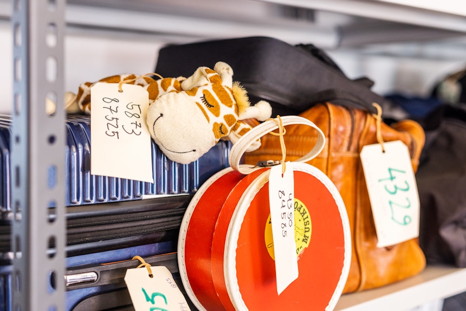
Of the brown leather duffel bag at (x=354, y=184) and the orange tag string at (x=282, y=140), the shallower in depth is the orange tag string.
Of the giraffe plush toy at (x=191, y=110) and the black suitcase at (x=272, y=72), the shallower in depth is the giraffe plush toy.
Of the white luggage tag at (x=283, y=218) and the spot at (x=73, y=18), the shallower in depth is the white luggage tag at (x=283, y=218).
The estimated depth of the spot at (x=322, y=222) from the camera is 95 centimetres.
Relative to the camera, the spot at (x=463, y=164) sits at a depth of 122 centimetres.
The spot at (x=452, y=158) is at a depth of 124 centimetres.
